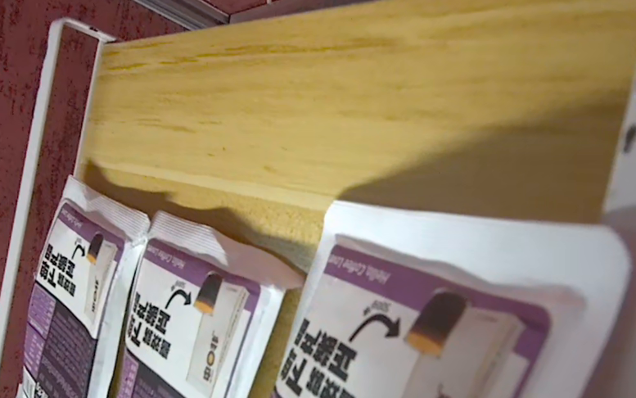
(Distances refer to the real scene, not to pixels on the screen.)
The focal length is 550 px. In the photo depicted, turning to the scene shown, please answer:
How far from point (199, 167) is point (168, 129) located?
1.33 inches

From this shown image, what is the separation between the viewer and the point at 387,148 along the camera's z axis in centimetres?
15.5

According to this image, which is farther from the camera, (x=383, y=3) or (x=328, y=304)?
(x=383, y=3)

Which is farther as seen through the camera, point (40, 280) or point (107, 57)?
point (107, 57)

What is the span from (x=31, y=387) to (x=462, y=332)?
0.251 m

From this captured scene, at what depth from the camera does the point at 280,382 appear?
12.5 centimetres

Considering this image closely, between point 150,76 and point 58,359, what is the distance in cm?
12.7

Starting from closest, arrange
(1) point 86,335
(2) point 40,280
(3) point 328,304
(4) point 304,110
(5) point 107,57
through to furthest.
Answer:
(3) point 328,304
(4) point 304,110
(1) point 86,335
(2) point 40,280
(5) point 107,57

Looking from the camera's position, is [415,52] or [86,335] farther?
[86,335]

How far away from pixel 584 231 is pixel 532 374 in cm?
2.3

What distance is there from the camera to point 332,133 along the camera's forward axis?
172mm

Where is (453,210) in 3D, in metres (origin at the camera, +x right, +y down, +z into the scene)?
(0.034, 0.003, 0.136)

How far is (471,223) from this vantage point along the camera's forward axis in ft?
0.331

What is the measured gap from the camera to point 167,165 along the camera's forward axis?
239mm

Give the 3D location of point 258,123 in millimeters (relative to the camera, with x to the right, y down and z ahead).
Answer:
(-21, -23, 199)

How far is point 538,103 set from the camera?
127mm

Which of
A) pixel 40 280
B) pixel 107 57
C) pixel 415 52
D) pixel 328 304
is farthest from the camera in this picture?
pixel 107 57

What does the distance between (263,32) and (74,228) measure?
12.6cm

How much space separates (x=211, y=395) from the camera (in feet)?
0.548

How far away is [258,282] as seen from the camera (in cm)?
16.4

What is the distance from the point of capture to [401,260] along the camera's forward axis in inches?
4.38

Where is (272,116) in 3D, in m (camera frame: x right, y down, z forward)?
(-0.015, -0.025, 0.194)

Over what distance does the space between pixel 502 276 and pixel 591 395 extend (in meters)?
0.022
